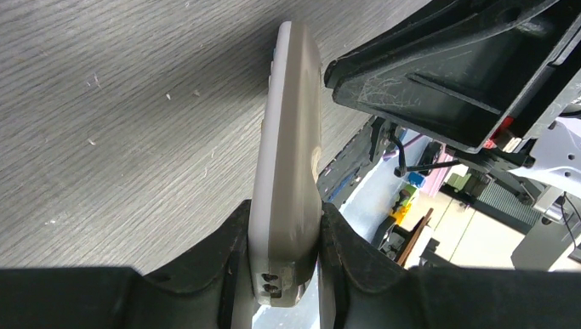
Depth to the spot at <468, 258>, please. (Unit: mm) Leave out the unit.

3950

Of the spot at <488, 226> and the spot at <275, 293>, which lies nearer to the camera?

spot at <275, 293>

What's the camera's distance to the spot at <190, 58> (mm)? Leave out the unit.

148

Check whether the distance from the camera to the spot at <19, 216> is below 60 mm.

No

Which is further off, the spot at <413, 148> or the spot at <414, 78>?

spot at <413, 148>

